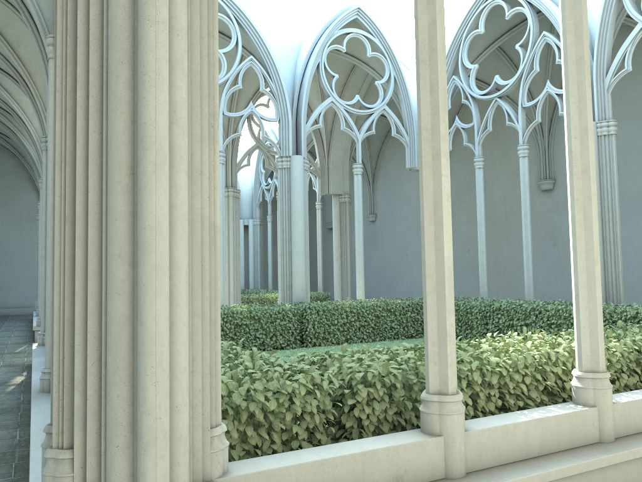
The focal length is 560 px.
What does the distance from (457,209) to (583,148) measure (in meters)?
15.8

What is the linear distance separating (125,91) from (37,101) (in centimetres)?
1340

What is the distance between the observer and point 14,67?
45.7ft

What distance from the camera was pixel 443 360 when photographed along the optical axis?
313 centimetres

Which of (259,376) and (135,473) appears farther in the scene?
(259,376)

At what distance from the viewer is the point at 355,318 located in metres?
11.6

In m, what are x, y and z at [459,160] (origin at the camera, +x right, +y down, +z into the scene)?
(4.78, -2.77, 19.24)

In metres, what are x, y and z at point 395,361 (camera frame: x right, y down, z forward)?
(0.52, 0.84, 3.91)

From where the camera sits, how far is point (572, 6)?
3872mm

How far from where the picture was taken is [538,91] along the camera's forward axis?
15.5 m

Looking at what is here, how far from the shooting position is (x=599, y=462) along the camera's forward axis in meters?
3.33

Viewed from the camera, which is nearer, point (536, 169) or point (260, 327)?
point (260, 327)

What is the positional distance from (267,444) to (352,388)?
0.68m

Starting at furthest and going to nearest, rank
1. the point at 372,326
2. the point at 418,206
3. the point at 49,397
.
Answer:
1. the point at 418,206
2. the point at 372,326
3. the point at 49,397

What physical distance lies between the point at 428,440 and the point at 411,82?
1284 cm

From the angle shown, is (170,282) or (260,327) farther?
(260,327)

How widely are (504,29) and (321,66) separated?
465 cm

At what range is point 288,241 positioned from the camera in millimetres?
11940

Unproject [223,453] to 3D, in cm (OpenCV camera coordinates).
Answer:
(-45, 97, 254)

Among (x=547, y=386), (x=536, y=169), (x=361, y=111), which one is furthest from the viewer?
(x=536, y=169)

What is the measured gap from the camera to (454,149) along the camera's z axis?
1947cm

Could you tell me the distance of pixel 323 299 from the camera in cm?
1804

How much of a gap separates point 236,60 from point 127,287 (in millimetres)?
10251
